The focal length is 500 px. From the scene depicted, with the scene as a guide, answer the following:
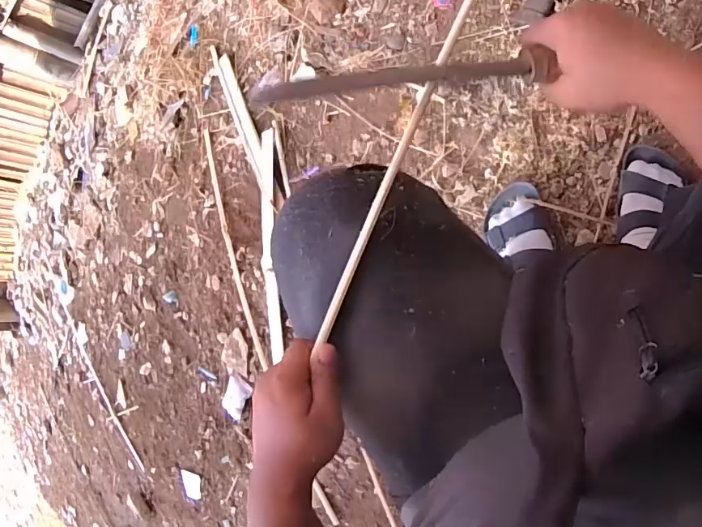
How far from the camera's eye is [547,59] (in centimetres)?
33.9

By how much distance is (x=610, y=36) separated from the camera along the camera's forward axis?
29.6 centimetres

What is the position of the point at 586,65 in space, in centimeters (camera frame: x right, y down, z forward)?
(17.0, -14.7, 31.7)

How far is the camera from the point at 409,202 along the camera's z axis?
427mm

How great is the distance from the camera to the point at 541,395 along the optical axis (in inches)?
9.62

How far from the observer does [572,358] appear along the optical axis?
10.07 inches

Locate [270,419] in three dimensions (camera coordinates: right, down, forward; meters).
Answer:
(-0.070, 0.126, 0.393)

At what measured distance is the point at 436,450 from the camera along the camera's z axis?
1.407 ft

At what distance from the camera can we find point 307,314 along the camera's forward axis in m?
0.43

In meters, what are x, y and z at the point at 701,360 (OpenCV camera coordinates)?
(0.167, 0.054, 0.198)

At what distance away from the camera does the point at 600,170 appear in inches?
26.66

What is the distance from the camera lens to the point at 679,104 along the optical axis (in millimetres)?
270
